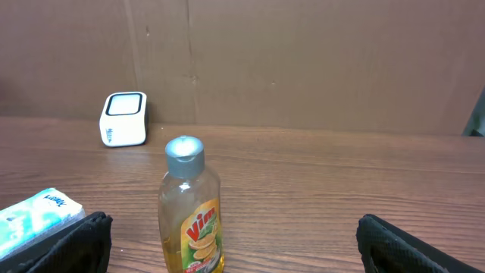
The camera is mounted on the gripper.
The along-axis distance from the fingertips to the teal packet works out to 0.08 m.
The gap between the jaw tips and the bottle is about 0.12 m.
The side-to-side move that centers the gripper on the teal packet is 0.16 m to the left.
